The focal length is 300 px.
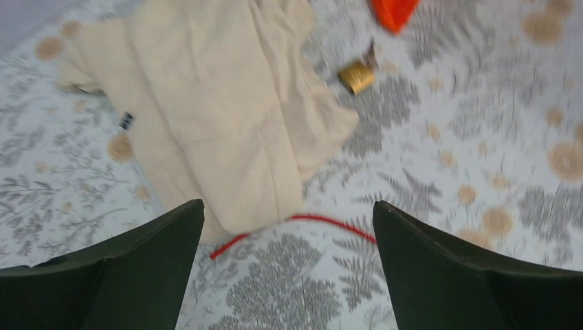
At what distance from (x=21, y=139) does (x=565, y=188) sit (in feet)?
2.110

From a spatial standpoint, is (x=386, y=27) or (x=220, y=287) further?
(x=386, y=27)

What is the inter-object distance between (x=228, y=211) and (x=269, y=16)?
0.724 ft

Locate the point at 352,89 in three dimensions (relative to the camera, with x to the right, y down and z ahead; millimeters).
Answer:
(70, -92, 348)

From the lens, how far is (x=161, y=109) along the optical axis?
1.039 feet

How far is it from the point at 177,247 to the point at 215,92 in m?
0.227

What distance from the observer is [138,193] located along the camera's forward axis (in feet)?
1.129

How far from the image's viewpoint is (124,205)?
342mm

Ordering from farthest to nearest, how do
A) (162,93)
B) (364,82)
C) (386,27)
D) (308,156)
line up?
(386,27), (364,82), (162,93), (308,156)

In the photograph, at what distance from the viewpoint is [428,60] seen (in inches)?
14.18

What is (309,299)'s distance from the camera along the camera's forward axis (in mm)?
298

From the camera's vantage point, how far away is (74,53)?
362 mm

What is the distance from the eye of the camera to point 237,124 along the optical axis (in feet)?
1.006

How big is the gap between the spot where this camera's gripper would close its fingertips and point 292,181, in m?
0.132

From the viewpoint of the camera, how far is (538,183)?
31.1 cm

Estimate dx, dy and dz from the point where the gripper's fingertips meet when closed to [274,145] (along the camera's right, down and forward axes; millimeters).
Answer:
(-16, -41, 140)

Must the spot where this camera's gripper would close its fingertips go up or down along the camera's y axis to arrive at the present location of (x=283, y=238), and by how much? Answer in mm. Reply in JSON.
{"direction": "down", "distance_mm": 57}

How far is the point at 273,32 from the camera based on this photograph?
328 millimetres

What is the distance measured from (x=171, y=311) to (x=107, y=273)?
0.155ft

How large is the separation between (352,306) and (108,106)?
0.379 meters

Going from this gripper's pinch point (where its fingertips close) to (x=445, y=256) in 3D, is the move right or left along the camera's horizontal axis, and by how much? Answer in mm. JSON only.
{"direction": "right", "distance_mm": 44}

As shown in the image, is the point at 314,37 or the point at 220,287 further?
the point at 314,37

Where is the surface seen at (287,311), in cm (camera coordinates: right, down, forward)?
(-0.6, 14.5, 29.7)

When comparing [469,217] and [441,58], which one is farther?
[441,58]

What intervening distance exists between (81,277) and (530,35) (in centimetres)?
48.5

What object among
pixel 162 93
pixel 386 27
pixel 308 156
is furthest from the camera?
pixel 386 27

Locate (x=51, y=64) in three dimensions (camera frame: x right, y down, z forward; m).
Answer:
(-0.336, -0.144, 0.407)
